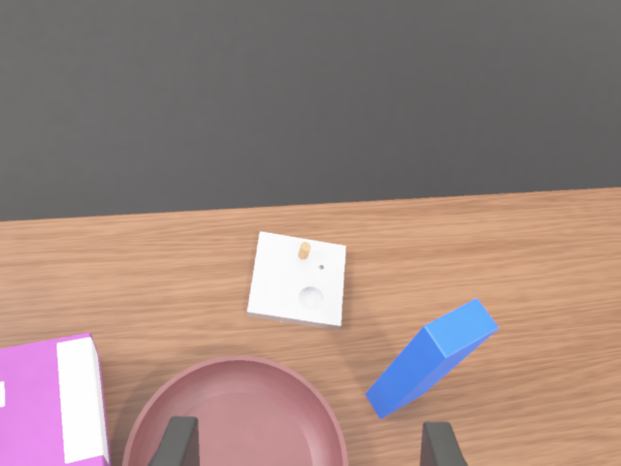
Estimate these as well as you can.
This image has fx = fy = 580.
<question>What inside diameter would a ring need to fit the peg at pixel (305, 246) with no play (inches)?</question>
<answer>Roughly 0.3 inches</answer>
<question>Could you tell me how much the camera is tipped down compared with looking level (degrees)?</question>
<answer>Roughly 56°</answer>
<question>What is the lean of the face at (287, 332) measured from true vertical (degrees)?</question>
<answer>Roughly 90°</answer>
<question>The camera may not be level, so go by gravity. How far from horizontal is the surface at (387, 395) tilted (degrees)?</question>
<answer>Roughly 90°</answer>
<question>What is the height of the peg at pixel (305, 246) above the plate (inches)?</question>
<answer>Roughly 0.5 inches</answer>
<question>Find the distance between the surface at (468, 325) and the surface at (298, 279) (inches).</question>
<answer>Roughly 6.0 inches</answer>
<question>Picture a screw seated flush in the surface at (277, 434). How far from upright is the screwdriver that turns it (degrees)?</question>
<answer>Roughly 0°</answer>
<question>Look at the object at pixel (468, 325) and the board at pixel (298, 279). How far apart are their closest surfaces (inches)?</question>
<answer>Roughly 1.9 inches</answer>
